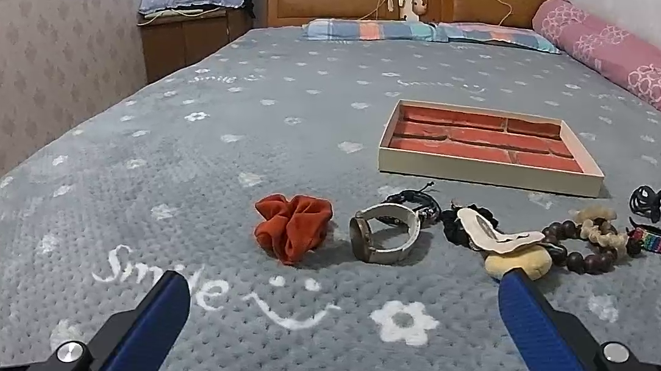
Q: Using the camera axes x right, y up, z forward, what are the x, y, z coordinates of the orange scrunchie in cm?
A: (-4.4, -5.3, 33.5)
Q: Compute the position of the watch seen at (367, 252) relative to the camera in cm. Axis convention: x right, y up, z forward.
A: (2.4, -7.8, 34.4)
